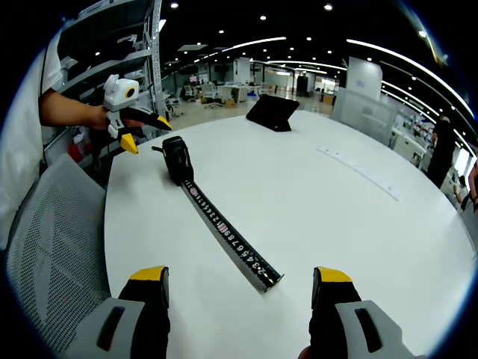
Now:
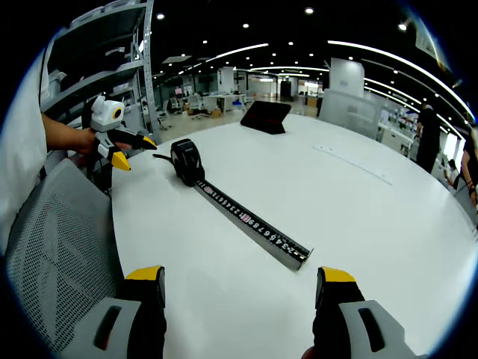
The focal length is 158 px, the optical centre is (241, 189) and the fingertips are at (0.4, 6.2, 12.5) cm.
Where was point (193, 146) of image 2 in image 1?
[182, 145]
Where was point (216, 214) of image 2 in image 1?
[198, 218]
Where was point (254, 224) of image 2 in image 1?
[229, 236]
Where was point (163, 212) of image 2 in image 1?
[150, 210]
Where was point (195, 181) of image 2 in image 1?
[183, 180]
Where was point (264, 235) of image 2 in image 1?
[237, 249]
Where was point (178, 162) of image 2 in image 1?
[167, 160]
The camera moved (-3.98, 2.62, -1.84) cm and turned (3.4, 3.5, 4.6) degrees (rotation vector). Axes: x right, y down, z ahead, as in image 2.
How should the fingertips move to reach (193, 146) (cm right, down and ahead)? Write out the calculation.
In image 1: (182, 145)
Lens distortion: too large to triangulate
Estimated depth ≈ 29.1 cm
Right of the camera ≈ -9.3 cm
Down from the camera ≈ -8.3 cm
From the fingertips = (right, down, depth) − fingertips = (-9.3, -8.3, 29.1) − (0.4, 6.2, 12.5) = (-9.7, -14.5, 16.6) cm
Between the fingers? no
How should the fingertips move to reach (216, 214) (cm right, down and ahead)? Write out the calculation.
In image 1: (198, 218)
Lens distortion: too large to triangulate
Estimated depth ≈ 24.6 cm
Right of the camera = (x − centre x) × depth ÷ focal length = (216 − 241) × 24.6 ÷ 158 = -3.9 cm
Down from the camera = (y − centre y) × depth ÷ focal length = (214 − 189) × 24.6 ÷ 158 = 3.9 cm
From the fingertips = (right, down, depth) − fingertips = (-3.9, 3.9, 24.6) − (0.4, 6.2, 12.5) = (-4.3, -2.3, 12.1) cm
Between the fingers? no
